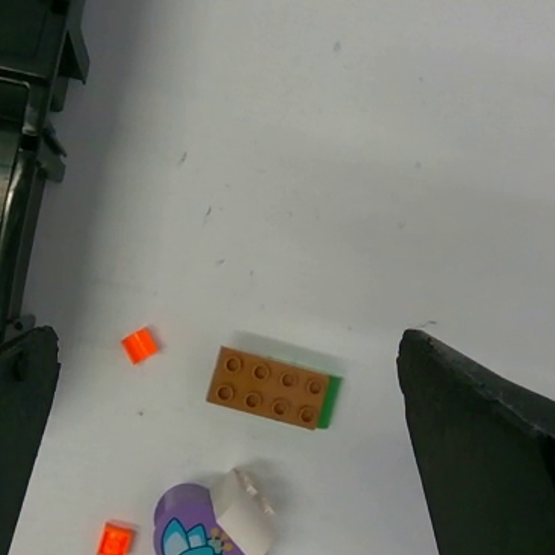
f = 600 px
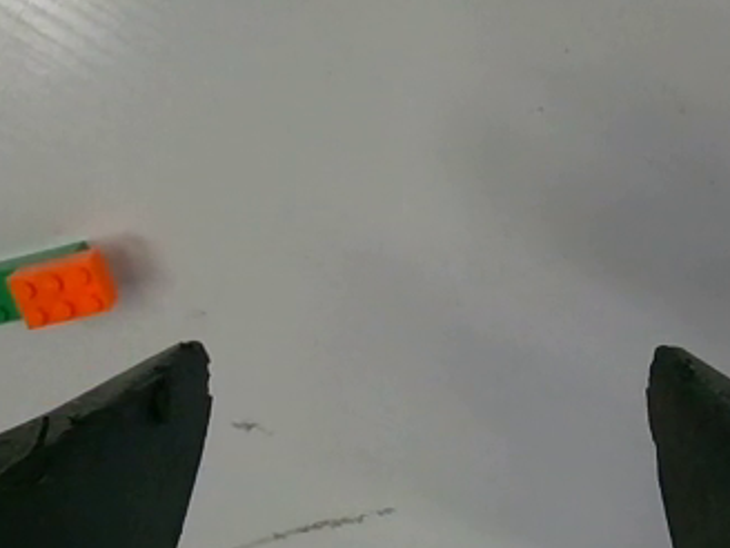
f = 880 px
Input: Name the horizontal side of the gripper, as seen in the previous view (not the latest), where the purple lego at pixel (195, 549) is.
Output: Left.
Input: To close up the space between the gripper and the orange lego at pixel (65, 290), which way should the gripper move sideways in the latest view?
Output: Left.
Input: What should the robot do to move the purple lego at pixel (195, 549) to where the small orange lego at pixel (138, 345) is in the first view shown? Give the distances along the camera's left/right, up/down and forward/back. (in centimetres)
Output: 3.5 cm left / 10.7 cm up / 2.6 cm forward.
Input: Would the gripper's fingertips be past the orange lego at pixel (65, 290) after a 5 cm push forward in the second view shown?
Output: No.
